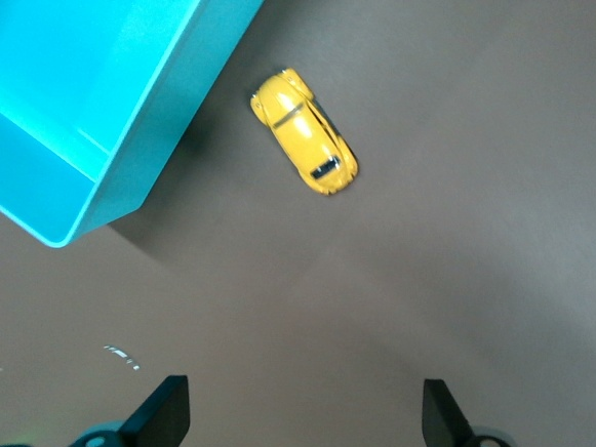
- TCP lateral offset to the yellow beetle car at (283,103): 3 centimeters to the left
- the teal bin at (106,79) horizontal side vs hand: left
- the small pale scrap depth from viewpoint: 42 centimeters
- Gripper-view vertical move to the yellow beetle car: up
- tool tip to the teal bin along axis: 20 centimeters
- gripper lateral delta to the small pale scrap: 22 centimeters to the left
